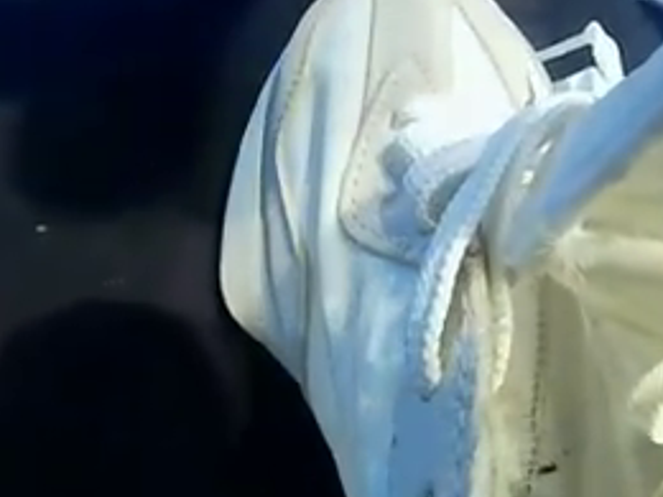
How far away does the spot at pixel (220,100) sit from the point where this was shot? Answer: 176 mm
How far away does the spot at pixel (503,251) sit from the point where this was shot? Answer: 73 mm
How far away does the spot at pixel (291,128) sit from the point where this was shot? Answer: 128 mm
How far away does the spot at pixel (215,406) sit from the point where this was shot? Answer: 146 mm
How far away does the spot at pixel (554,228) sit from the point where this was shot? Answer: 71 mm
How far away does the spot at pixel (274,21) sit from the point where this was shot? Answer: 193 mm
